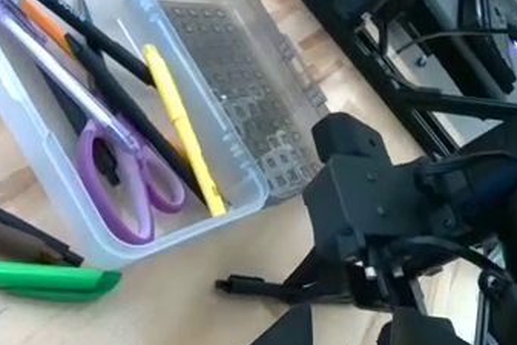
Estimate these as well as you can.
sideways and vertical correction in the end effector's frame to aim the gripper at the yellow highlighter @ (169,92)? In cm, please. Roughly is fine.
11 centimetres to the left, then 4 centimetres up

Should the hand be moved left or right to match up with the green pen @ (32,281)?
left

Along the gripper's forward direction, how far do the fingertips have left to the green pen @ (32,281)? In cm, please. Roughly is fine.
around 12 centimetres

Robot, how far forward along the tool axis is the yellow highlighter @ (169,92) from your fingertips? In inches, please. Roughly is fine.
around 10 inches

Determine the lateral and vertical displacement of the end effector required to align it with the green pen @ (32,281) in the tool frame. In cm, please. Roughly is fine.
14 centimetres to the left, then 4 centimetres down

